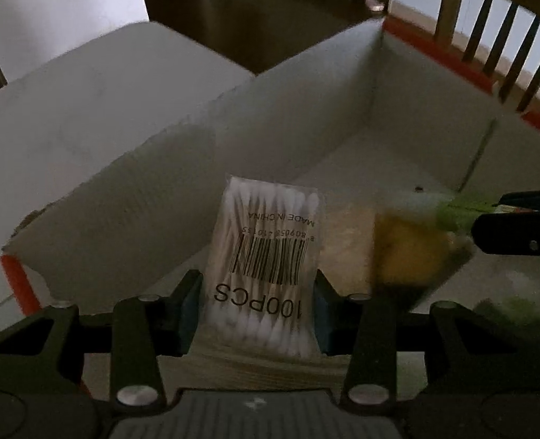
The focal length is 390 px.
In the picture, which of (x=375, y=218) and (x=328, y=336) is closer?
(x=328, y=336)

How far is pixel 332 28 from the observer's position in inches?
69.17

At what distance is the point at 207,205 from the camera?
245 millimetres

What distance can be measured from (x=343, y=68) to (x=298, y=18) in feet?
5.97

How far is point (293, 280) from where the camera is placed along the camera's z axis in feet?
0.49

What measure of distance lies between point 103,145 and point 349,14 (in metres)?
1.89

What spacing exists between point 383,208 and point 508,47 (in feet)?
5.64

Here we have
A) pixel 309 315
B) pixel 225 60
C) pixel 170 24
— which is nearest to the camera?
pixel 309 315

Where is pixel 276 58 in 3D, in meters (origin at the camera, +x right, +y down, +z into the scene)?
(0.030, -0.709, 1.638)

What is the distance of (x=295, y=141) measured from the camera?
26.9 centimetres

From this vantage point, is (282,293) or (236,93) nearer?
(282,293)

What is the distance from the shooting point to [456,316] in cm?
8.9

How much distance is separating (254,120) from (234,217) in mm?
83

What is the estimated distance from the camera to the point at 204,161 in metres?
0.22

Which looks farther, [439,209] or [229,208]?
[439,209]

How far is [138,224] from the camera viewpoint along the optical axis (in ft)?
0.69

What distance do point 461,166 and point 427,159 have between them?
32 millimetres

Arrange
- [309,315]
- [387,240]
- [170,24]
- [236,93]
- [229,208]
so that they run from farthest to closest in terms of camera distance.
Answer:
1. [170,24]
2. [387,240]
3. [236,93]
4. [229,208]
5. [309,315]

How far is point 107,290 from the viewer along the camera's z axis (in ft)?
0.73

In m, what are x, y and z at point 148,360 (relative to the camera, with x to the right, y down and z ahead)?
(-0.024, 0.029, 0.073)

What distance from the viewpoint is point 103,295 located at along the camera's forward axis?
0.734 feet

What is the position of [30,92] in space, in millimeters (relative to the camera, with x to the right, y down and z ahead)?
(-283, -145, 385)

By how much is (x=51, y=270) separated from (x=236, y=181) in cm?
10.7
